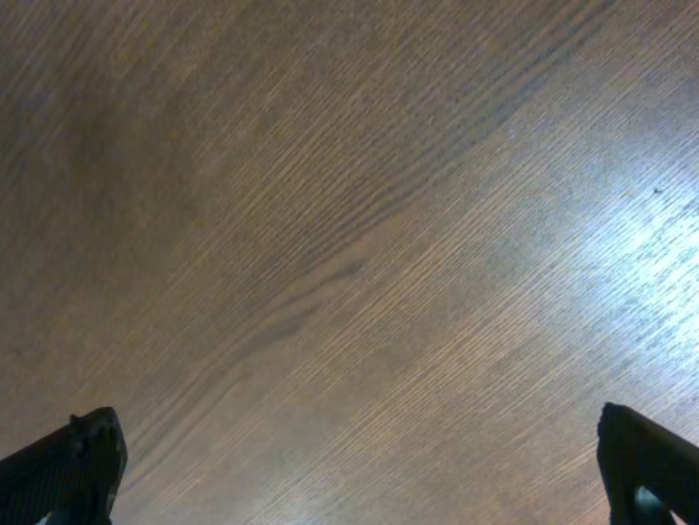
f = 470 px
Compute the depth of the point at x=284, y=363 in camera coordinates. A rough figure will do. Estimated at 282 mm.
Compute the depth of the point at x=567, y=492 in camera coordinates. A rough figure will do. Estimated at 300 mm.
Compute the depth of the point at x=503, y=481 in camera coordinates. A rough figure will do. Estimated at 300 mm.
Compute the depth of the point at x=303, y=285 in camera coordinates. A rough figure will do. Estimated at 268 mm.
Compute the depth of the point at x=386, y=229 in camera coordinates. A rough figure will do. Estimated at 257 mm.
